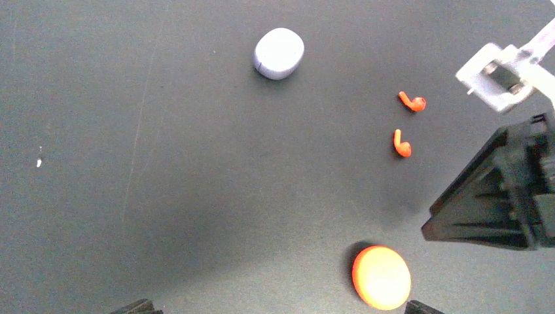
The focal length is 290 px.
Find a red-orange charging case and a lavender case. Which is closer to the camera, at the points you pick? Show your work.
Red-orange charging case: at (381, 277), depth ≈ 22.7 cm
Lavender case: at (279, 53), depth ≈ 29.3 cm
Comparison: 22.7 < 29.3
Closer: red-orange charging case
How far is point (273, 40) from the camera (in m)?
0.29
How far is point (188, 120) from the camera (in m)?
0.27
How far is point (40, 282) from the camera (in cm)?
19.2
